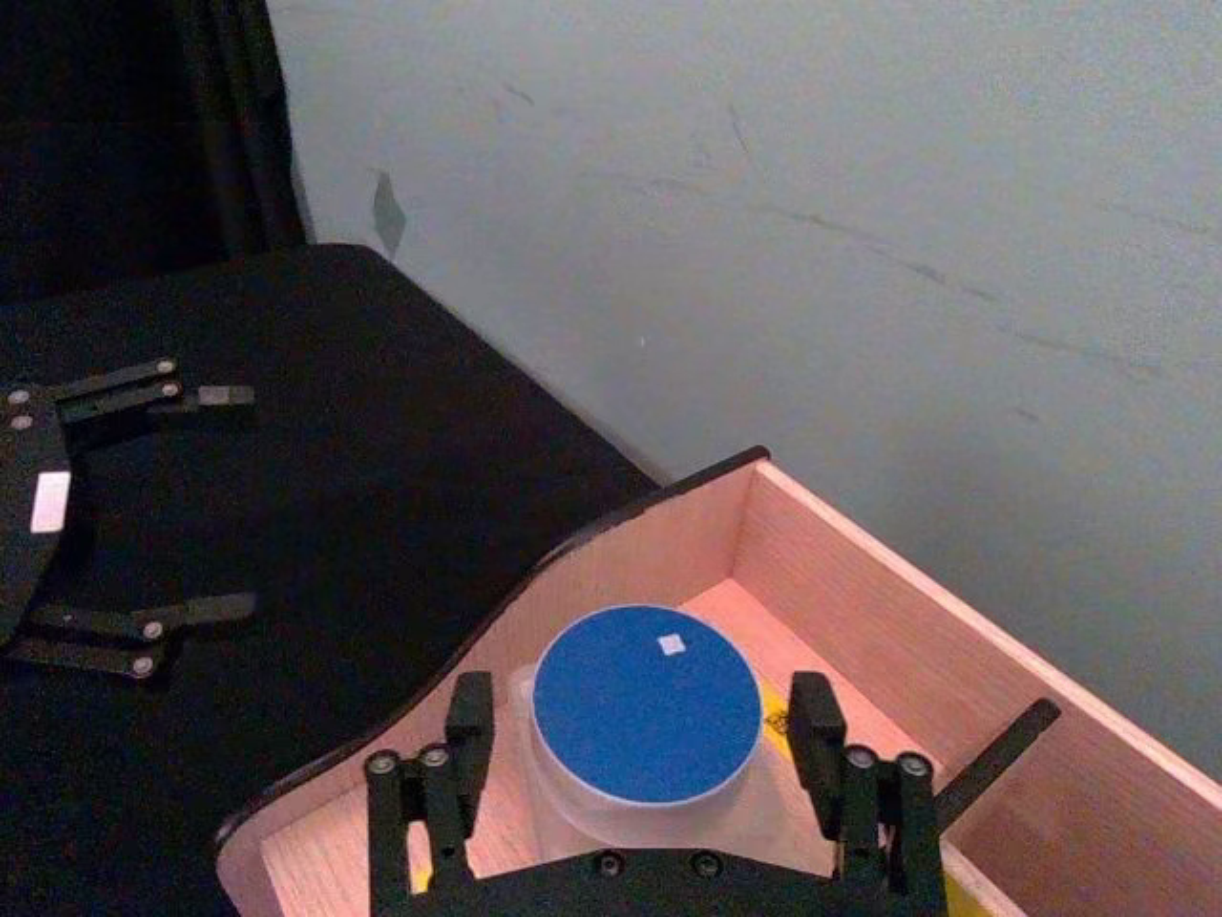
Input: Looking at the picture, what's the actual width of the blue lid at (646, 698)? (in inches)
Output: 2.0 in, roughly.
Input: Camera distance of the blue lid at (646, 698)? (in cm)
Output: The camera is 17.0 cm from the blue lid at (646, 698).
